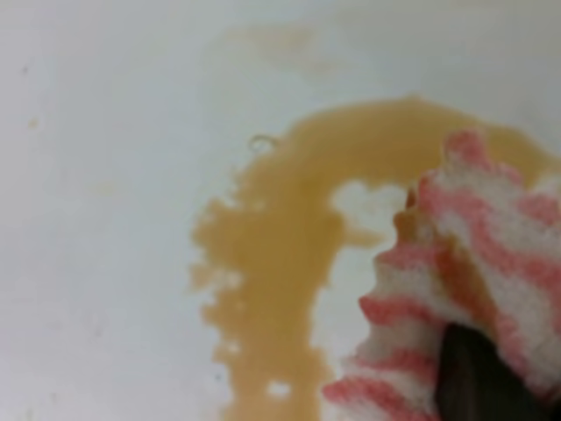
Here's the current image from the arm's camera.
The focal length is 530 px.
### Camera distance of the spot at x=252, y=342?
256 millimeters.

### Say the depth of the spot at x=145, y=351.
254 millimeters.

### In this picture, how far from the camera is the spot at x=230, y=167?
264 millimeters.

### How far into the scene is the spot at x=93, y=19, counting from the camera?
255 millimeters.

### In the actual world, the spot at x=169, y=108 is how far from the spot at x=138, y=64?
25 millimeters.

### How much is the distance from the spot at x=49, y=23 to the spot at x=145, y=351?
162 millimeters.

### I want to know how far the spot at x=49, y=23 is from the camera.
255 millimeters.

